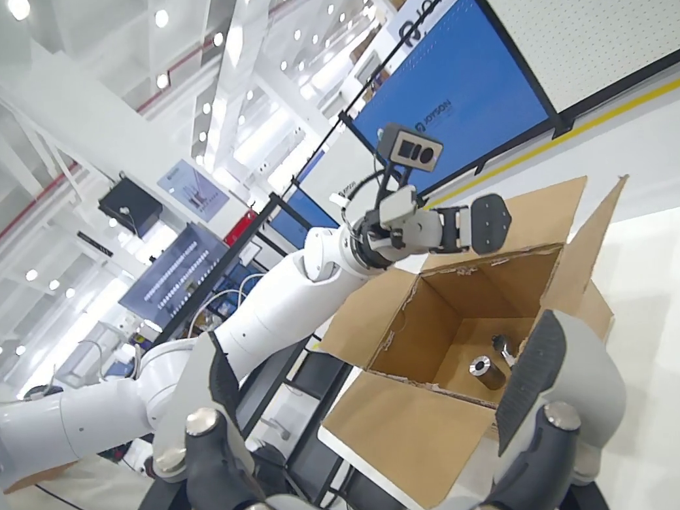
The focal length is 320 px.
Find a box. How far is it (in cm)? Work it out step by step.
Location: (415, 414)
Edges: (348, 446), (572, 222)
Size in the image = sqrt((572 - 348)^2 + (446 - 222)^2) = 317 px
Real size ≈ 43.6 cm
Distance = focal length * real size / size in the image = 320 * 43.6 / 317 = 44.0 cm
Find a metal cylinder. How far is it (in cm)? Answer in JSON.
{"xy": [482, 368], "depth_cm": 52.0}
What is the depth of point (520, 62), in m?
1.880
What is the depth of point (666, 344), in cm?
38.3
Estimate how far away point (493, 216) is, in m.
0.313
